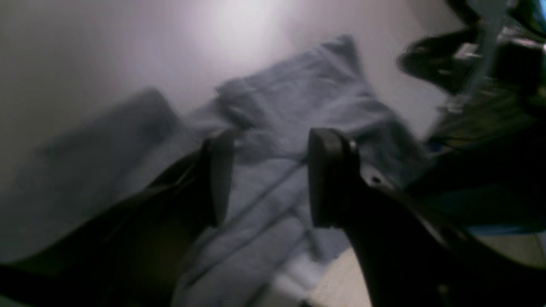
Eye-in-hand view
Input: How far off is the shirt at (x=298, y=106) from whoever took this picture?
Output: 279 millimeters
Input: Range to point (x=430, y=105)?
Output: 395 millimeters
Input: Estimate how far the shirt at (x=298, y=106) lies from point (x=227, y=238) in the physical scene.
Output: 167 millimeters
Input: What's the camera's distance to point (x=394, y=52)?
Output: 401 millimeters
Input: Let me check the distance from point (x=394, y=52) to point (x=159, y=279).
Output: 463 millimeters
